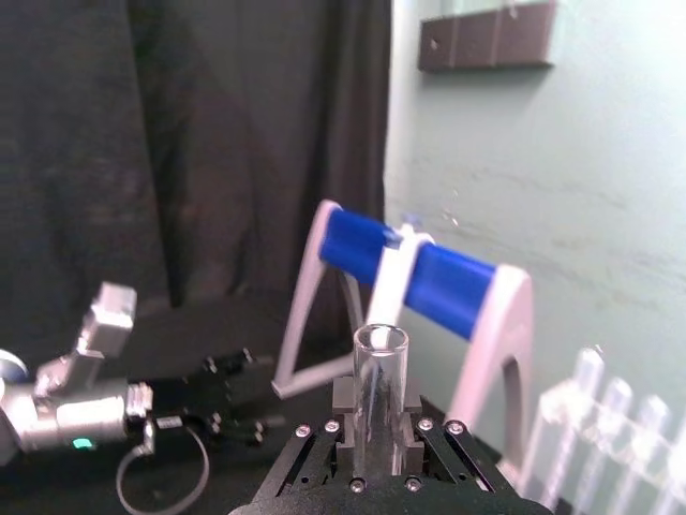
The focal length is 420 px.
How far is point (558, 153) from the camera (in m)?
0.69
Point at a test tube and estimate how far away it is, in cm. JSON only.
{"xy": [379, 418], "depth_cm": 14.2}
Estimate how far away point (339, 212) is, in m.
0.54
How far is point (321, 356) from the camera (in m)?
0.72
